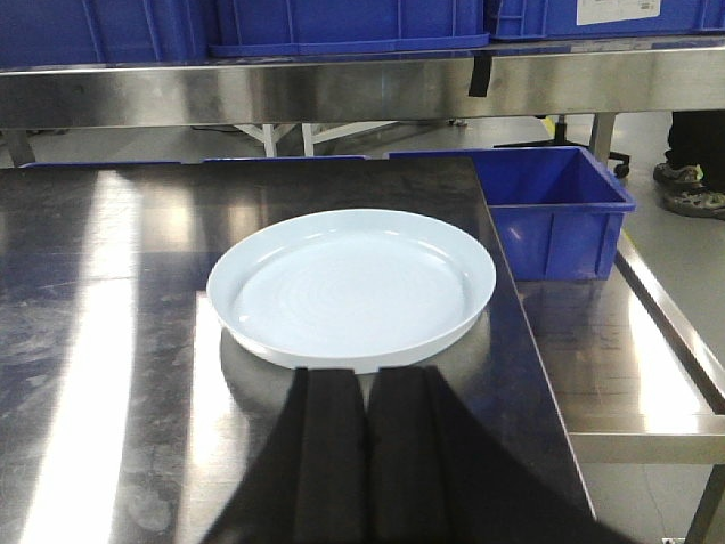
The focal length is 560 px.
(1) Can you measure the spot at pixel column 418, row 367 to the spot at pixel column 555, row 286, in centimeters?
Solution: Approximately 98.8 cm.
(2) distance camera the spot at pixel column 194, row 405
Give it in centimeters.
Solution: Approximately 29.9 cm.
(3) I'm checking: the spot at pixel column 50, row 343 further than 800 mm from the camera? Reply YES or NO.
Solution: NO.
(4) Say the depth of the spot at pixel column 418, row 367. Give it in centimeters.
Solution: Approximately 11.0 cm.
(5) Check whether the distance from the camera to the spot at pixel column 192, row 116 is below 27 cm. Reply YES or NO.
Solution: NO.
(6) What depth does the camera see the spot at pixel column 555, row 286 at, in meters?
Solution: Approximately 1.037 m.
